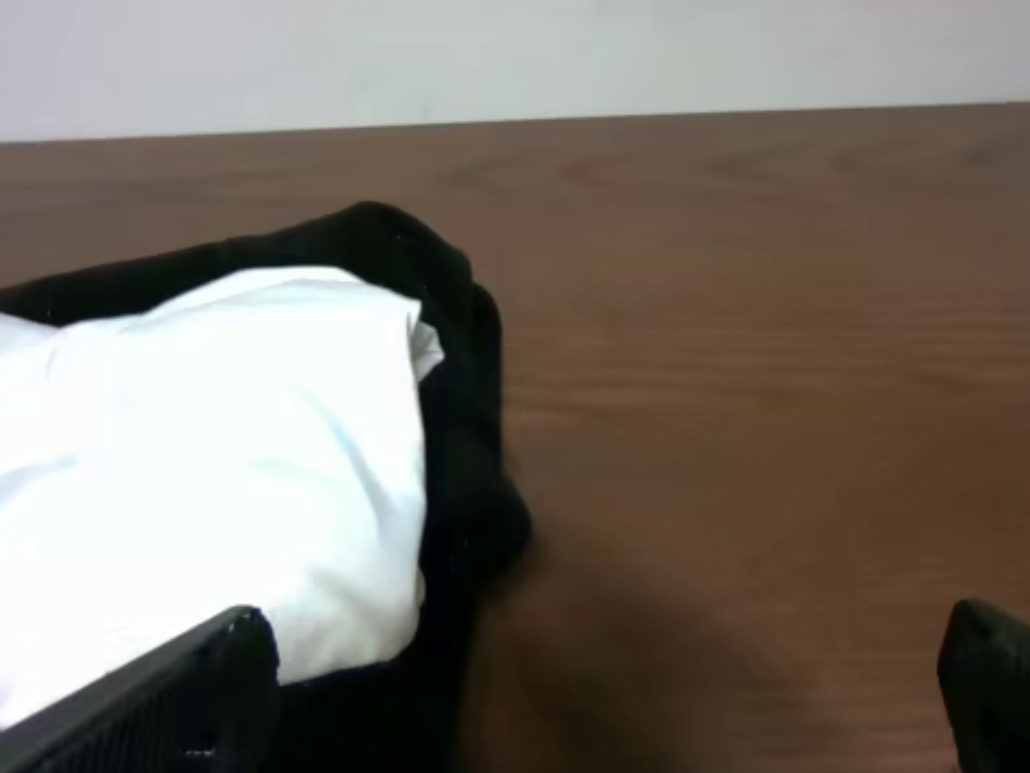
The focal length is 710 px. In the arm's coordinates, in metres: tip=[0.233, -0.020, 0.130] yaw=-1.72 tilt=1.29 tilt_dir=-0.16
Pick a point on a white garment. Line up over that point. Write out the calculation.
White garment: pixel (161, 462)
Where the gripper would land: below the picture
Offset right in the picture ≈ -0.106 m
Offset up in the picture ≈ 0.069 m
Picture right, in the arm's axes = (cos(yaw), sin(yaw)) = (cos(-1.72), sin(-1.72)) = (-0.149, -0.989)
Picture up, in the arm's axes = (-sin(yaw), cos(yaw)) = (0.989, -0.149)
Move = offset right × picture right + offset up × picture up = -0.106 × (-0.149, -0.989) + 0.069 × (0.989, -0.149) = (0.084, 0.095) m
New position = tip + move = (0.233, -0.020) + (0.084, 0.095) = (0.317, 0.075) m
Distance to move = √(0.084² + 0.095²) = 0.127 m
Lined up already (within 0.02 m)? 0.127 ≥ 0.02, so no
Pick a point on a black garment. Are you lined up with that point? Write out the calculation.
Black garment: pixel (366, 726)
Where the gripper would land: below the picture
Offset right in the picture ≈ -0.059 m
Offset up in the picture ≈ 0.033 m
Picture right, in the arm's axes = (cos(yaw), sin(yaw)) = (cos(-1.72), sin(-1.72)) = (-0.149, -0.989)
Picture up, in the arm's axes = (-sin(yaw), cos(yaw)) = (0.989, -0.149)
Move = offset right × picture right + offset up × picture up = -0.059 × (-0.149, -0.989) + 0.033 × (0.989, -0.149) = (0.041, 0.053) m
New position = tip + move = (0.233, -0.020) + (0.041, 0.053) = (0.274, 0.033) m
Distance to move = √(0.041² + 0.053²) = 0.067 m
Lined up (within 0.02 m)? 0.067 ≥ 0.02, so no
